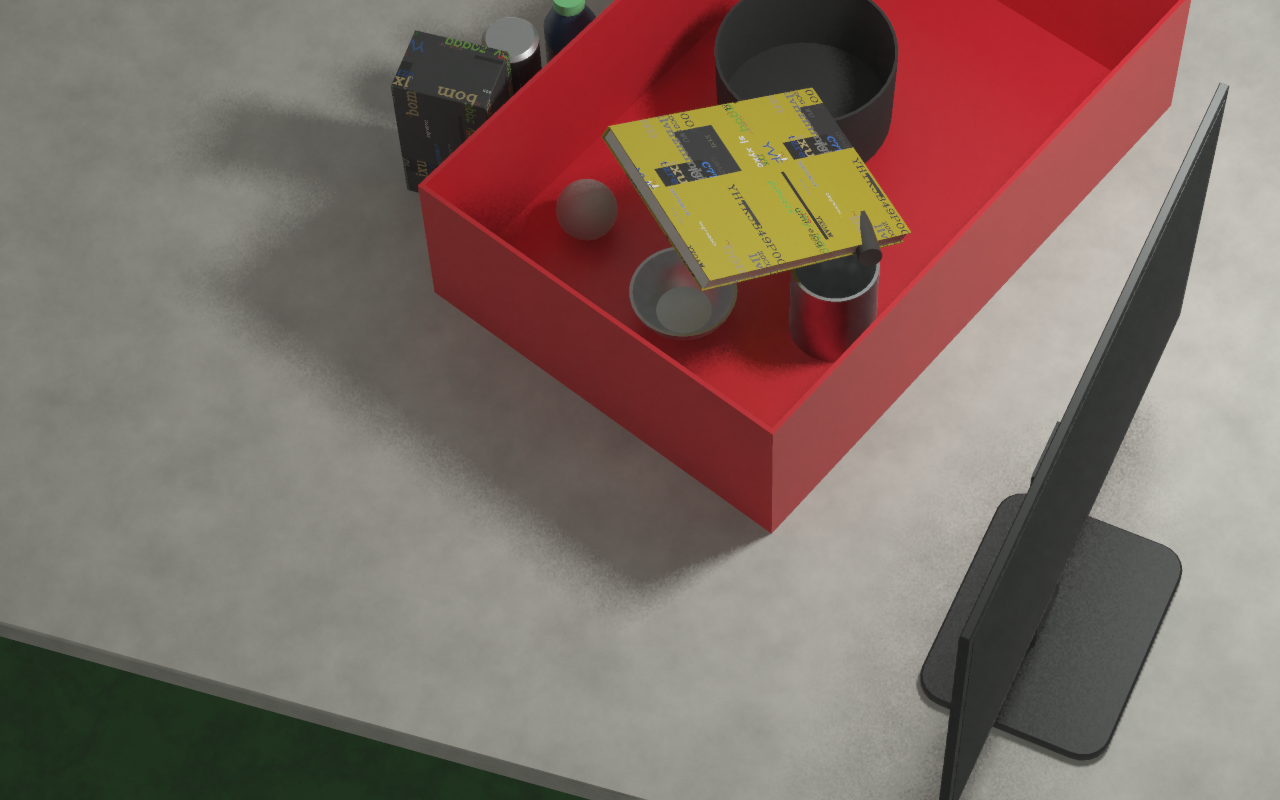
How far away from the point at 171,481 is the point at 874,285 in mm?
648

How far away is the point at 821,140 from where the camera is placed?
2.817 metres

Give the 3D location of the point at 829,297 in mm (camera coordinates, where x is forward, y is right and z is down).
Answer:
(2876, 173, -94)

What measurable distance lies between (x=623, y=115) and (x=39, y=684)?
3.618 feet

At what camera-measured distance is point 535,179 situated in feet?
9.595

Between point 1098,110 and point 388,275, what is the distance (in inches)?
26.20

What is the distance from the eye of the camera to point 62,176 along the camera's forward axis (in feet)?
9.780

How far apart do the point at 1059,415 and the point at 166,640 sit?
813 millimetres

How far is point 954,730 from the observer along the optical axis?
2.323 m

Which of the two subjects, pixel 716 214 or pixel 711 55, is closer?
pixel 716 214

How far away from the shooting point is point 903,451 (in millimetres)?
2797

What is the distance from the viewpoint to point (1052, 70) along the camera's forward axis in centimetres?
300.7

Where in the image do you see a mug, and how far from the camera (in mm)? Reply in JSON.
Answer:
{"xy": [832, 305], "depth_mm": 2765}

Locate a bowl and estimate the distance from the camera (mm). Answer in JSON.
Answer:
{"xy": [677, 299], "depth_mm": 2880}

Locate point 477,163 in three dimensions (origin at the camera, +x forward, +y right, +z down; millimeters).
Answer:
(2812, -145, -211)

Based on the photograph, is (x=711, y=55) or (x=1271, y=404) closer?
(x=1271, y=404)

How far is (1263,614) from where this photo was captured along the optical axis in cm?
270.2

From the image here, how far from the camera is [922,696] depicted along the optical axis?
2.671 meters
